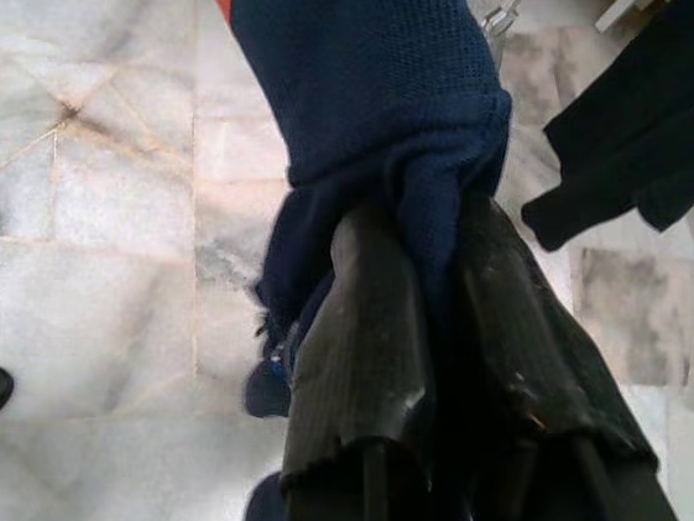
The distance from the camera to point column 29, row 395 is 0.711 metres.
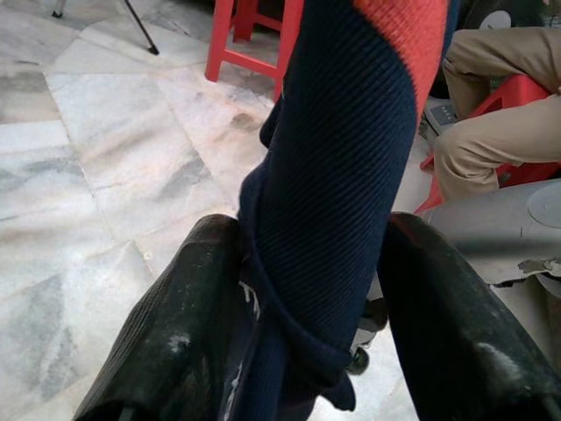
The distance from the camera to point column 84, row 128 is 1.051 metres.
